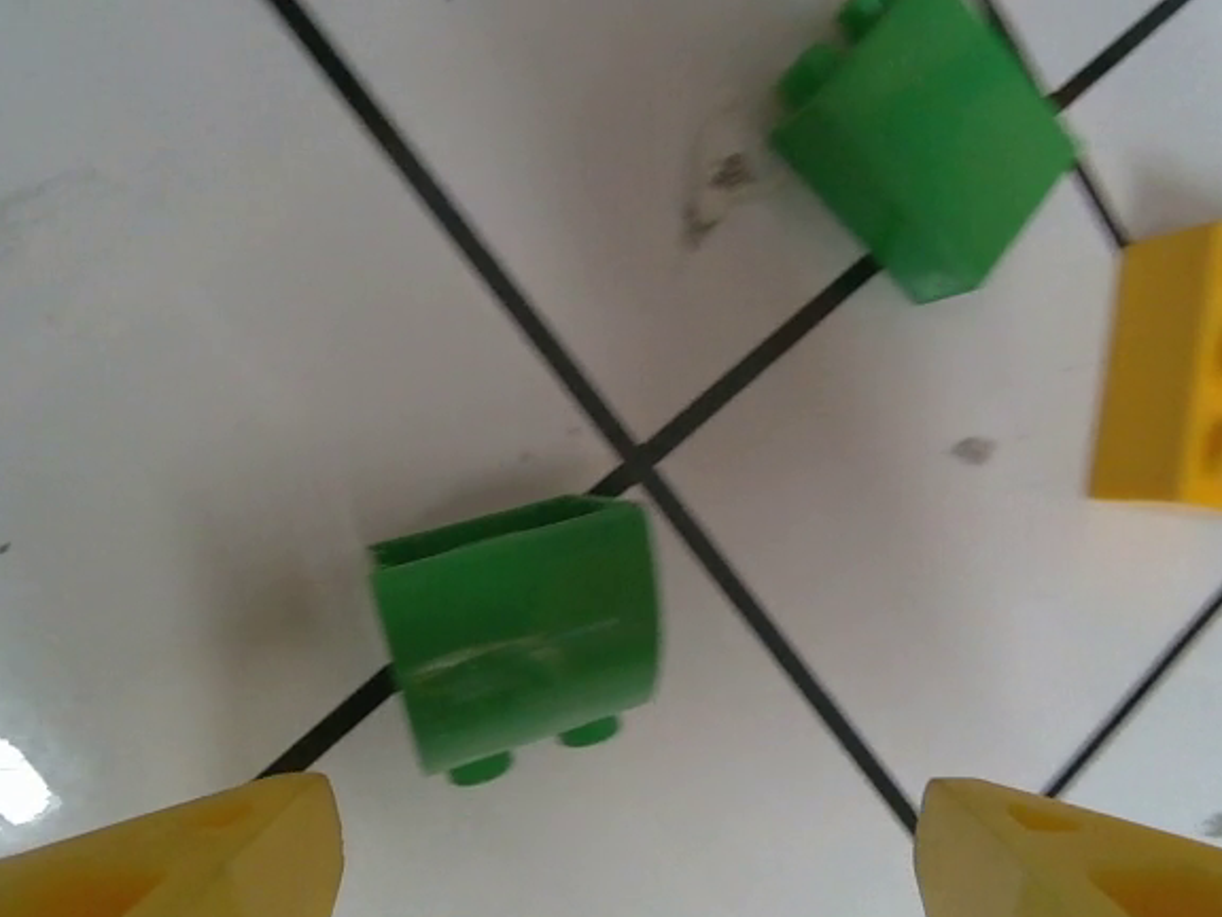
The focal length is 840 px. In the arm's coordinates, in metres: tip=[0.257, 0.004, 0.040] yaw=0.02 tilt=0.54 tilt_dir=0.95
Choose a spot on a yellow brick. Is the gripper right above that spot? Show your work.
Yellow brick: at (1203, 370)
Going straight down, the gripper lands at: (573, 759)
Offset right in the picture ≈ 0.106 m
Offset up in the picture ≈ 0.056 m
Picture right, in the arm's axes = (cos(yaw), sin(yaw)) = (cos(0.02), sin(0.02)) = (1.000, 0.020)
Picture up, in the arm's axes = (-sin(yaw), cos(yaw)) = (-0.020, 1.000)
Move = offset right × picture right + offset up × picture up = 0.106 × (1.000, 0.020) + 0.056 × (-0.020, 1.000) = (0.105, 0.058) m
New position = tip + move = (0.257, 0.004) + (0.105, 0.058) = (0.362, 0.062) m
Length of the move = √(0.105² + 0.058²) = 0.120 m
Lined up (within 0.02 m)? 0.120 ≥ 0.02, so no
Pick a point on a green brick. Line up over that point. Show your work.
Green brick: at (518, 635)
Going straight down, the gripper lands at: (573, 759)
Offset right in the picture ≈ -0.011 m
Offset up in the picture ≈ 0.020 m
Picture right, in the arm's axes = (cos(yaw), sin(yaw)) = (cos(0.02), sin(0.02)) = (1.000, 0.020)
Picture up, in the arm's axes = (-sin(yaw), cos(yaw)) = (-0.020, 1.000)
Move = offset right × picture right + offset up × picture up = -0.011 × (1.000, 0.020) + 0.020 × (-0.020, 1.000) = (-0.011, 0.020) m
New position = tip + move = (0.257, 0.004) + (-0.011, 0.020) = (0.246, 0.024) m
Length of the move = √((-0.011)² + 0.020²) = 0.023 m
Lined up before the move (within 0.02 m)? 0.023 ≥ 0.02, so no
